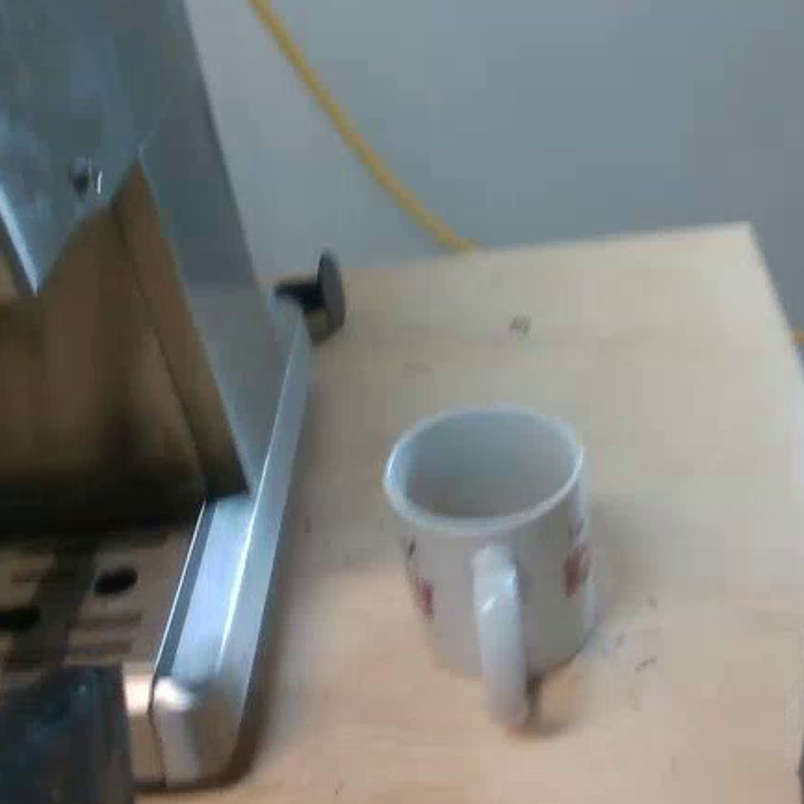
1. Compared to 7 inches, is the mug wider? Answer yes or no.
no
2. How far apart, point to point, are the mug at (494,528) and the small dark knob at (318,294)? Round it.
about 13 inches
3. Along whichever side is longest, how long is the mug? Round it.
about 5 inches
